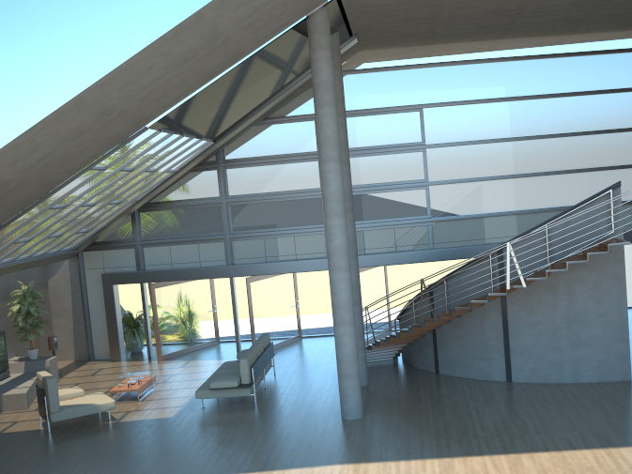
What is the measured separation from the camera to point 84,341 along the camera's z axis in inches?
867

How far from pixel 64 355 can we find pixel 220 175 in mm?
6550

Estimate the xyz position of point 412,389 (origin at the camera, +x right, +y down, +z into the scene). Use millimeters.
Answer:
(1854, 2913, 15831)

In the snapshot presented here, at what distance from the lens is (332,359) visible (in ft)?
63.0

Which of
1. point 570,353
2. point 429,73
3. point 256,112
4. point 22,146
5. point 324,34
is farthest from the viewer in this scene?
point 429,73

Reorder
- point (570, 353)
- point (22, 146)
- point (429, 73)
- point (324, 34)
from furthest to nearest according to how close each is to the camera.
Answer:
point (429, 73) → point (570, 353) → point (324, 34) → point (22, 146)

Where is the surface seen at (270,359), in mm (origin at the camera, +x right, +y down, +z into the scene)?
(-980, 2685, 18167)

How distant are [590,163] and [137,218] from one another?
11364 mm

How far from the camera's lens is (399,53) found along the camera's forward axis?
20593 millimetres

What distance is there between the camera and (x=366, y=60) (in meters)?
21.4

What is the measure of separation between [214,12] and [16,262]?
928cm

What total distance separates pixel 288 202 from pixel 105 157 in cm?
685

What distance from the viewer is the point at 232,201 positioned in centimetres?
2058

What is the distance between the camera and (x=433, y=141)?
20044mm

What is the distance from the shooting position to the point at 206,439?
542 inches

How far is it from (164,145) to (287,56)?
2.98m

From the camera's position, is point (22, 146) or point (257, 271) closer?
point (22, 146)

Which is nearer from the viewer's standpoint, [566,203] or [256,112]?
[256,112]

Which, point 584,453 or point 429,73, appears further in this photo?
point 429,73

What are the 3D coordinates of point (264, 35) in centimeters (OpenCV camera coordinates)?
(-81, -320, 1333)

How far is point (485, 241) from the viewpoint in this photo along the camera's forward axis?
20.2 metres

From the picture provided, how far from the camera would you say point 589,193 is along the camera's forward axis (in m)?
20.3

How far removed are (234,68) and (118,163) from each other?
3009 mm
